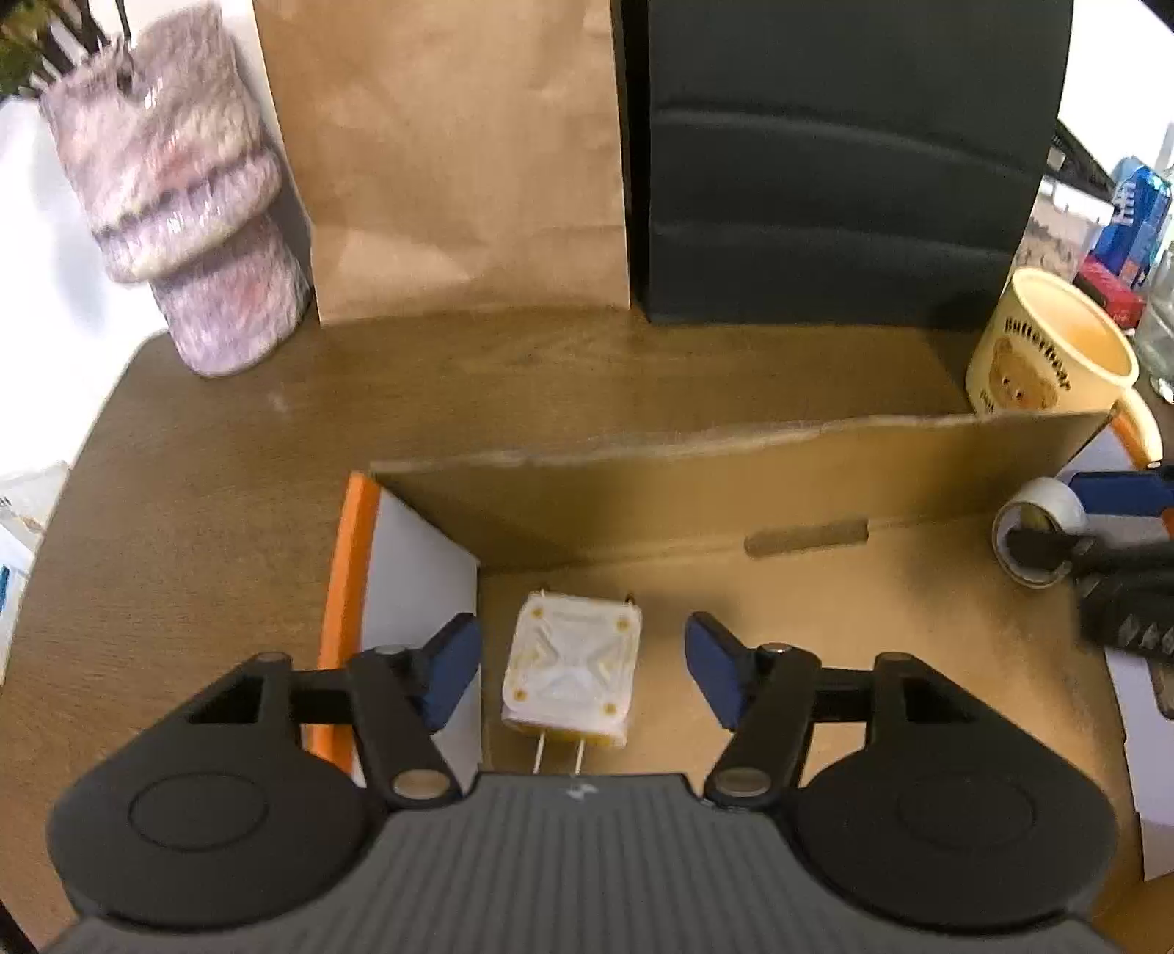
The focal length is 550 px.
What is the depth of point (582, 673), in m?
0.16
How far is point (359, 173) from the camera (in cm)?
26.4
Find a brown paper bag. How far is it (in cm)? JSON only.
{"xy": [448, 162], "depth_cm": 25.8}
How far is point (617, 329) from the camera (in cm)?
30.9
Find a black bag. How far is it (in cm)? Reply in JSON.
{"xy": [843, 162], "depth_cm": 22.6}
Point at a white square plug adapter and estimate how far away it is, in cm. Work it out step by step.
Position in the image: (571, 672)
Opposite edges: (504, 675), (633, 692)
Apparent span = √((633 - 504)² + (692 - 675)²) = 130 px
Actual span ≈ 4.0 cm
Depth = focal length · actual span / apparent span = 550 · 4.0 / 130 = 16.9 cm
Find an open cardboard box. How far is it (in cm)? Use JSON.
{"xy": [660, 500], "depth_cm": 19.2}
